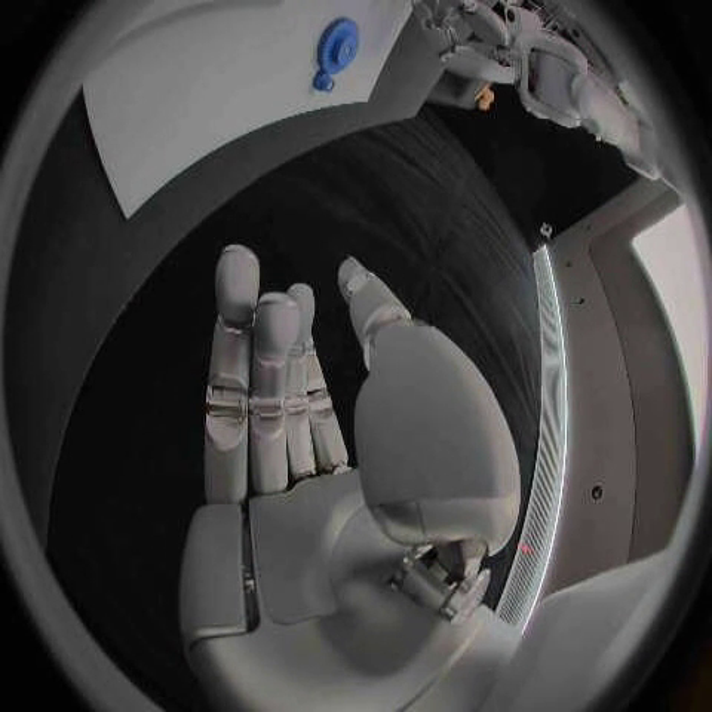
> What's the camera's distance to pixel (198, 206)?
Roughly 15.7 centimeters.
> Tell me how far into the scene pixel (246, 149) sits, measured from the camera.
Close to 16.0 centimeters.
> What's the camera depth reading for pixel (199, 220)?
Its depth is about 17.2 centimeters.
